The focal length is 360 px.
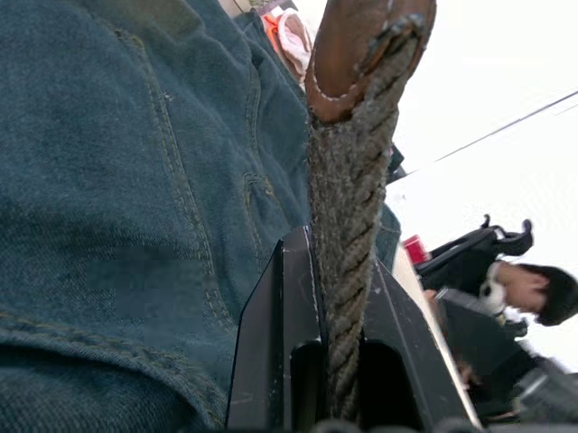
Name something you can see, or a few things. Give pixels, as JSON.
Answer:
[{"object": "person", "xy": [532, 292]}]

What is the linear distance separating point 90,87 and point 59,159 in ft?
0.154

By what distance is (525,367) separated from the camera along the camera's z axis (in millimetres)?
179

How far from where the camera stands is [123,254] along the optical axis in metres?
0.122

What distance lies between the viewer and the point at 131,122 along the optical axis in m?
0.160

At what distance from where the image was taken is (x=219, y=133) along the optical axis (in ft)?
0.741

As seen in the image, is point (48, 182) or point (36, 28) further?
point (36, 28)

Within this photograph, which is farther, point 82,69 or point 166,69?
point 166,69

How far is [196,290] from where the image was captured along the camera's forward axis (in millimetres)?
146

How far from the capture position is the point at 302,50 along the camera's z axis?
20.52 inches

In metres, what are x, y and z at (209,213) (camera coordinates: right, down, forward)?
(-0.041, -0.001, 0.178)

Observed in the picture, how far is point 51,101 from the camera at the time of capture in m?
0.127

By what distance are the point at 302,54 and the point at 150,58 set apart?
358 millimetres

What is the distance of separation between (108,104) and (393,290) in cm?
14.5

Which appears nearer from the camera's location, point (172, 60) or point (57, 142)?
point (57, 142)

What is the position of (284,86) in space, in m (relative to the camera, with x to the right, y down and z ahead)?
(-0.005, -0.112, 0.306)

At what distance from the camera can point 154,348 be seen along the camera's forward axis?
0.110m

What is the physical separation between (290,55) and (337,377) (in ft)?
1.660
